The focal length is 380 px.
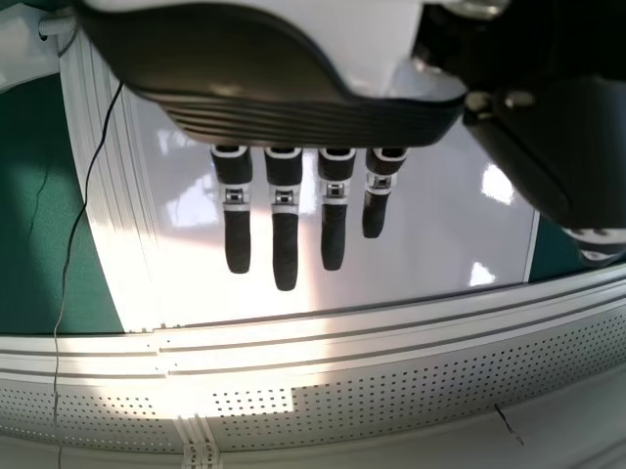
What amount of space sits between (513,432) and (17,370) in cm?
109.4

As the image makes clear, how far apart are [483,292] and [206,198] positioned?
19.59 inches

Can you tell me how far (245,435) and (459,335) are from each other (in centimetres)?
47.4

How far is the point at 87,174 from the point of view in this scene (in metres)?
0.501

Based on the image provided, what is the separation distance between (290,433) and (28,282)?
589 millimetres

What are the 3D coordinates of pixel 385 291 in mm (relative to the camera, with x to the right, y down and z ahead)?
(108, 112, 624)

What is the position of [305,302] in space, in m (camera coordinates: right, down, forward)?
(-0.024, 0.127, 0.614)

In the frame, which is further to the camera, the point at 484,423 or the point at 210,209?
the point at 484,423

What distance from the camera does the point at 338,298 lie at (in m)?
0.618

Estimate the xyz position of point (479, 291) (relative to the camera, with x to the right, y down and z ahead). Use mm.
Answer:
(288, 122, 651)

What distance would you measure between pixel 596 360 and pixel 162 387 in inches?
40.22

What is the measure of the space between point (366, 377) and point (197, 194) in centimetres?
44.3

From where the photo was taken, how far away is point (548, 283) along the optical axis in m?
0.661

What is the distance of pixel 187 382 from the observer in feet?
2.092

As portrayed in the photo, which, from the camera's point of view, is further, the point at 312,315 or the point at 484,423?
the point at 484,423

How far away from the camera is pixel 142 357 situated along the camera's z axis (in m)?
0.617

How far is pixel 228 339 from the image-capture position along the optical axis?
0.617 m

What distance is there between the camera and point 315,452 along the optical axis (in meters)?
0.725

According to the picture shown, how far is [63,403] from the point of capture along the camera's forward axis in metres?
0.656

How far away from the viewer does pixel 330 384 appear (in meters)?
0.670
